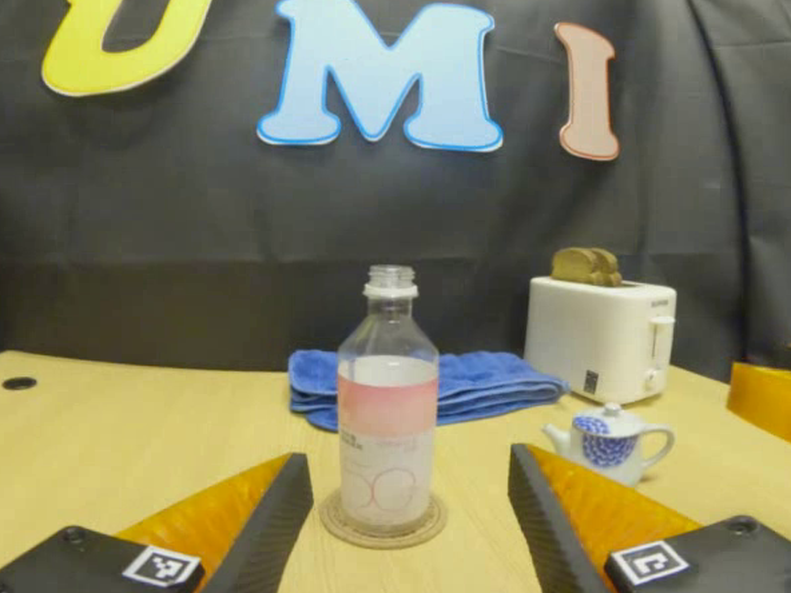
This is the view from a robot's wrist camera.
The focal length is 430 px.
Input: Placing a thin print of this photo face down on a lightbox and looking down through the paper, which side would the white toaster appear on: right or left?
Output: Left
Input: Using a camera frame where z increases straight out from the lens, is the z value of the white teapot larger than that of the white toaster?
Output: No
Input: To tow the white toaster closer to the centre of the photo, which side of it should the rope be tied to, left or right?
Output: Left
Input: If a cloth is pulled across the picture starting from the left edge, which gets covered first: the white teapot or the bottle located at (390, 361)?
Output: The bottle
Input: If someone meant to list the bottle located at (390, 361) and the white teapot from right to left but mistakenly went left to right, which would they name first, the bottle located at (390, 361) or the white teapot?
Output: The bottle
